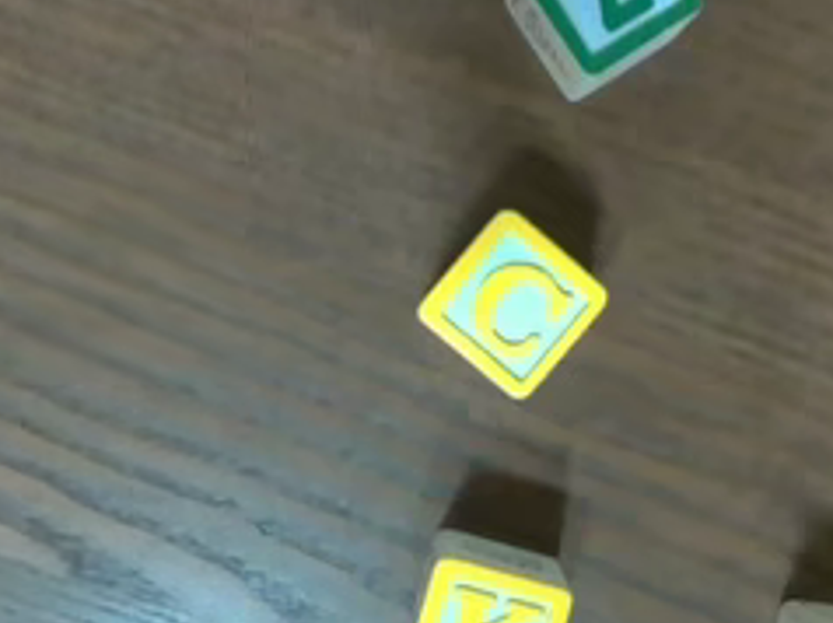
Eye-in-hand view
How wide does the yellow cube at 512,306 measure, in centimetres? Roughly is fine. I'd put it at 3 centimetres.
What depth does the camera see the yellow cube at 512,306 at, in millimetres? It's 239 millimetres away.
